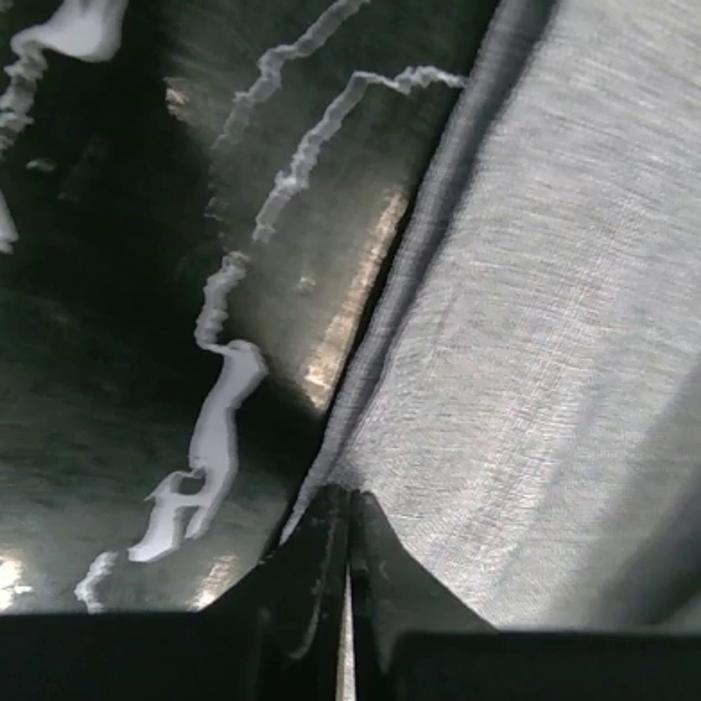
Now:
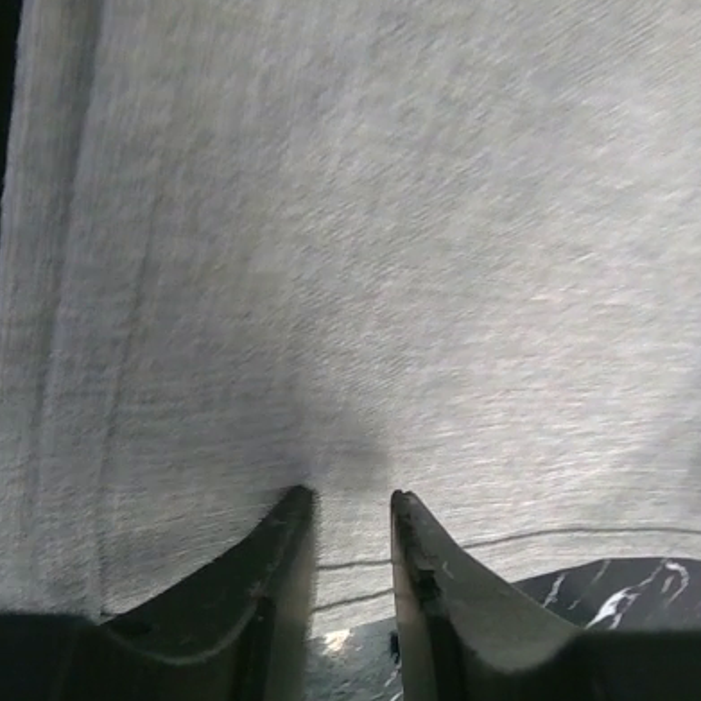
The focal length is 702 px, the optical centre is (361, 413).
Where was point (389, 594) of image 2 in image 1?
out of view
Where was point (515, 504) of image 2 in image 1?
hidden
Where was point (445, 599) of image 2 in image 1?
on the gripper
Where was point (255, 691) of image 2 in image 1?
on the gripper
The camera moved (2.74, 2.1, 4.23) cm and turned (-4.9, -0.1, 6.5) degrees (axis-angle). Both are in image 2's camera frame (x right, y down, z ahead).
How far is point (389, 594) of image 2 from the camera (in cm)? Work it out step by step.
Match in image 1: out of view, so can't triangulate
Depth by eye ≈ 18.8 cm
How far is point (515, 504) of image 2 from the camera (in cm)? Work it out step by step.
Match in image 1: hidden, so can't triangulate
Depth by eye ≈ 19.1 cm
